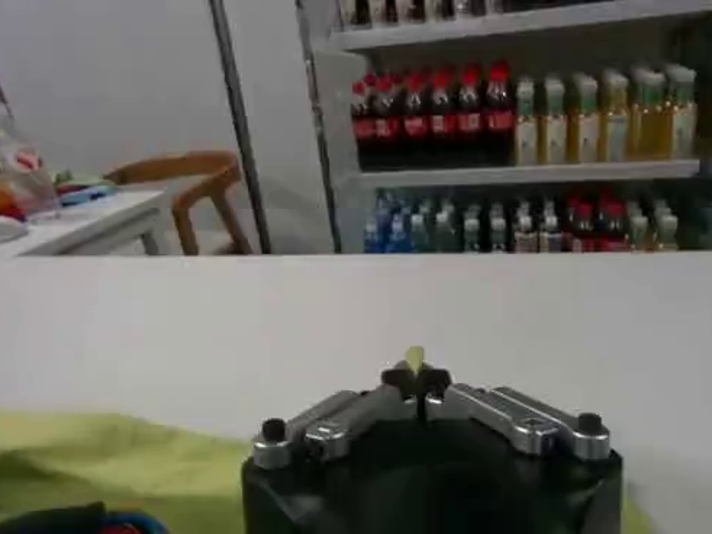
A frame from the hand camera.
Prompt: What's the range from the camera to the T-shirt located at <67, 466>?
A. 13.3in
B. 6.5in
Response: A

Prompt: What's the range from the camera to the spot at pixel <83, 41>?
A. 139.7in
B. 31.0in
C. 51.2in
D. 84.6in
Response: D

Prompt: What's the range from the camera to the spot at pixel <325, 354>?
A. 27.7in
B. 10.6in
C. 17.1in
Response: C

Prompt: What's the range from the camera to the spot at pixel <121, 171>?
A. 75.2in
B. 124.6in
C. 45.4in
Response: A

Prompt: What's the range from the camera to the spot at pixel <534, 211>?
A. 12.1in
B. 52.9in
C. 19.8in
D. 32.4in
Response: B

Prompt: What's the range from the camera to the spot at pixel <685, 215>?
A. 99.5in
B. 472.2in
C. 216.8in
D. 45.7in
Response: D

